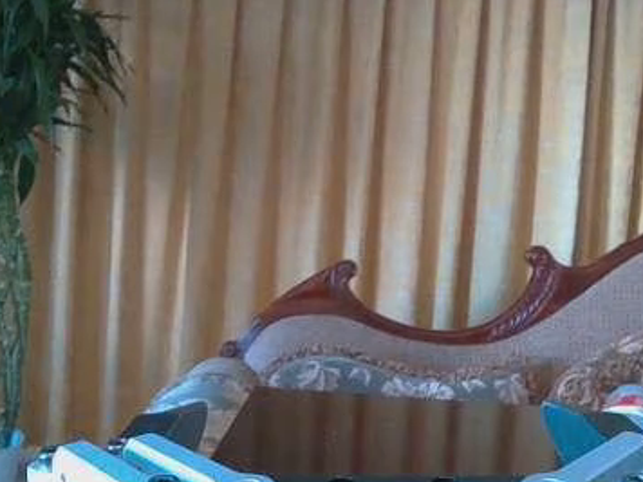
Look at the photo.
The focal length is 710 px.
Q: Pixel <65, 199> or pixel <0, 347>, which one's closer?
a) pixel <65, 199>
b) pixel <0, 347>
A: b
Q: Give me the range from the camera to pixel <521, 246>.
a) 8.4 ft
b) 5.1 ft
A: a
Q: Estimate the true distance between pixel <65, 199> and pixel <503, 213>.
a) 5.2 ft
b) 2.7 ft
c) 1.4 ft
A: a
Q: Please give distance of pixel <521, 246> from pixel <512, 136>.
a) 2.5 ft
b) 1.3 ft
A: b
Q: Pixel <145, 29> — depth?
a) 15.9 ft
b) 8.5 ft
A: b
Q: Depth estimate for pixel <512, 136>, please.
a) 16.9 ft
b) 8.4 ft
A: b
